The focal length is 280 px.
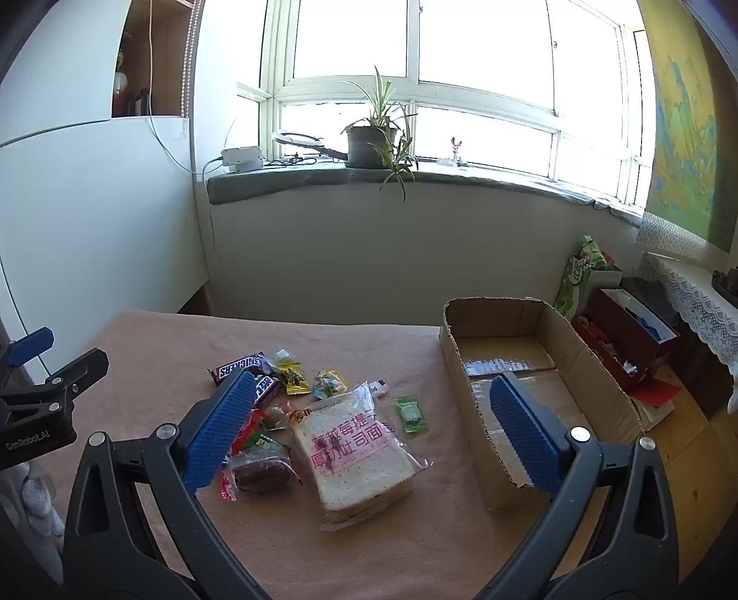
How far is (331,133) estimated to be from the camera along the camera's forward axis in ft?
4.24

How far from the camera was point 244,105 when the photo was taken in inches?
39.34

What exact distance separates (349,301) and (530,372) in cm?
60.1

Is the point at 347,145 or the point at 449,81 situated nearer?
the point at 347,145

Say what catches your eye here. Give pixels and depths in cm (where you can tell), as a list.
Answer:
- green candy [411,413]: 27.5 cm
- open cardboard box [544,365]: 32.5 cm
- red box [632,342]
- green bag [581,277]: 71.8 cm
- potted plant [369,139]: 65.8 cm
- bagged bread slice [355,457]: 19.8 cm

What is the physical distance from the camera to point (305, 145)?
1.05 m

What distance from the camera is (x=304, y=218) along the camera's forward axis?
73.1 centimetres

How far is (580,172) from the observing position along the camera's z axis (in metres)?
1.32

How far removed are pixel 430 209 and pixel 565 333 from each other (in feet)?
1.66

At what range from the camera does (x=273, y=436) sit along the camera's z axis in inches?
9.72

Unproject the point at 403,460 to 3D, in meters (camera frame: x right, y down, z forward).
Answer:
(0.026, 0.135, 0.198)

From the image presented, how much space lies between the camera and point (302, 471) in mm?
215

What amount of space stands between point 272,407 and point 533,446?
260mm

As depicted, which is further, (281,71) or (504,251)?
(281,71)

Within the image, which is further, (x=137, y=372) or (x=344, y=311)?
(x=344, y=311)

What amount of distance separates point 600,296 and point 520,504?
783mm

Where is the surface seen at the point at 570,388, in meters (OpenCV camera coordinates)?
(0.255, 0.124, 0.281)

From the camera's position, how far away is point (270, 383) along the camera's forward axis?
0.29 m
